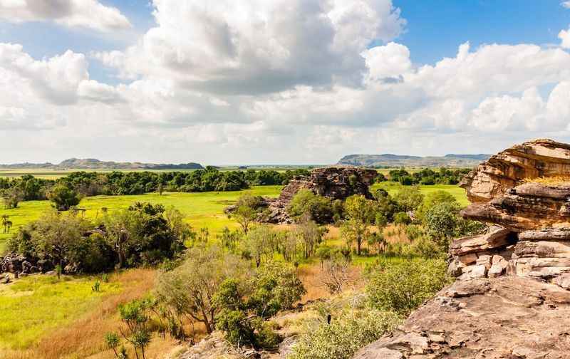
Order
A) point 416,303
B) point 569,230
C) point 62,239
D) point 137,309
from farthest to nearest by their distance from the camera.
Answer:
point 62,239
point 137,309
point 416,303
point 569,230

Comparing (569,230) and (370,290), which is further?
(370,290)

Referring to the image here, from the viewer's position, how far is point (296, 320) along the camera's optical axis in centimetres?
3375

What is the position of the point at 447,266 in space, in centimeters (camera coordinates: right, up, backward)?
(1625, -875, -3272)

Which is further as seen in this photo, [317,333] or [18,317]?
[18,317]

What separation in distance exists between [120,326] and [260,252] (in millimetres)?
25604

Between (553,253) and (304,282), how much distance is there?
119 ft

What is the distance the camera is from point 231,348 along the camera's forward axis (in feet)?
90.7

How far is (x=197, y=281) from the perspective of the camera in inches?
1369

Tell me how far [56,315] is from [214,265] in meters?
20.4

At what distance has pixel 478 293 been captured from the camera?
626 inches

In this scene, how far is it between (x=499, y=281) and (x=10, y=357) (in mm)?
40304

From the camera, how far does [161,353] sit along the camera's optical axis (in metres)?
31.8

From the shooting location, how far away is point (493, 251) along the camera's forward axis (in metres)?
22.7

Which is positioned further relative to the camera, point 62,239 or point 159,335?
point 62,239

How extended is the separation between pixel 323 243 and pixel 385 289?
4747 cm

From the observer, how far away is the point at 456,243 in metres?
24.9

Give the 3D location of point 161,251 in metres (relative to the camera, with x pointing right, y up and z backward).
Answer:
(-24.43, -14.29, -64.50)

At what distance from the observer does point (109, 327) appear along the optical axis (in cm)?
3644

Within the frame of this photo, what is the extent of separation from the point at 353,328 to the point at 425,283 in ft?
37.2

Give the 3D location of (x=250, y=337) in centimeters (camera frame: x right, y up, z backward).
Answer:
(-300, -1376, -2833)

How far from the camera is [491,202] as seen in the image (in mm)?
21734

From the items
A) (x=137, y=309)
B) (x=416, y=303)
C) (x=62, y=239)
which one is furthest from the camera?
(x=62, y=239)
